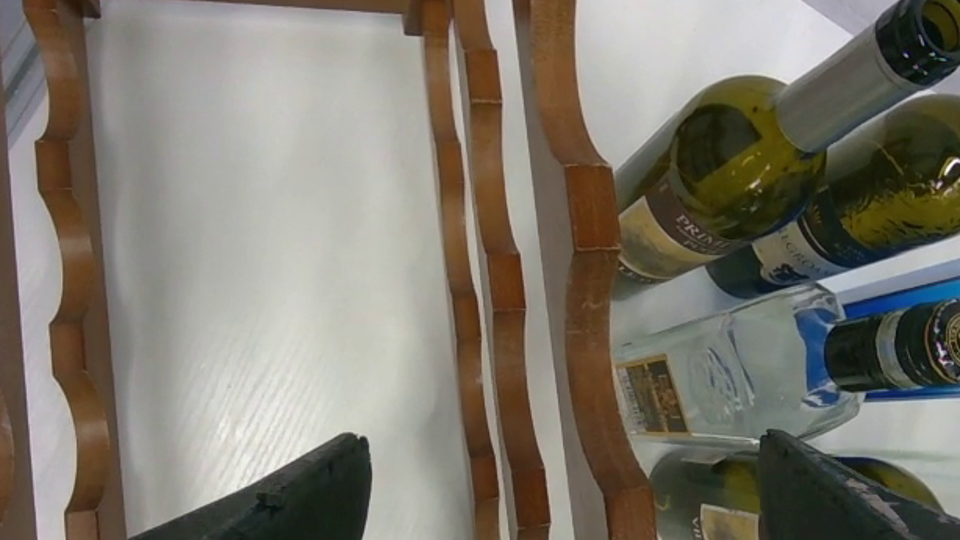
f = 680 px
A robot computes the horizontal offset from the wine bottle at (921,166) to the tan label at (649,392) in image pixels, with x increasing rightward. Is that offset negative or positive?
negative
Which way could the tan label at (649,392) slide in the image and risk hitting the wine bottle at (921,166), right or left?
right
If the image is read out row by row starting from the top, is the wine bottle at (921,166) reached before the tan label at (649,392)?
yes
